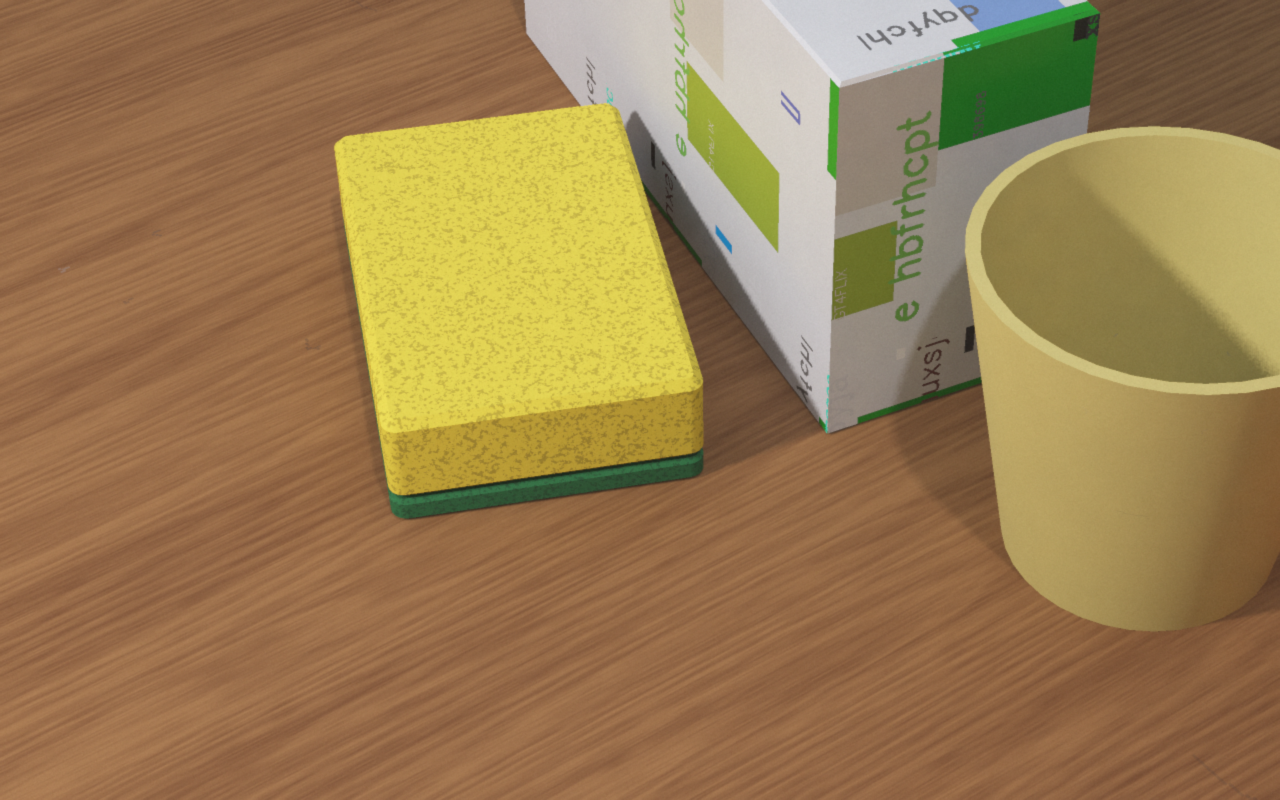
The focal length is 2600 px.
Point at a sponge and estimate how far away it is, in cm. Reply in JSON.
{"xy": [516, 312], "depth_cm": 56.7}
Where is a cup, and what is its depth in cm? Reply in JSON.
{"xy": [1146, 300], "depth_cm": 55.0}
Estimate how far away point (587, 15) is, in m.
0.644
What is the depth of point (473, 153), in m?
0.610
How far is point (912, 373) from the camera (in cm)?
57.5
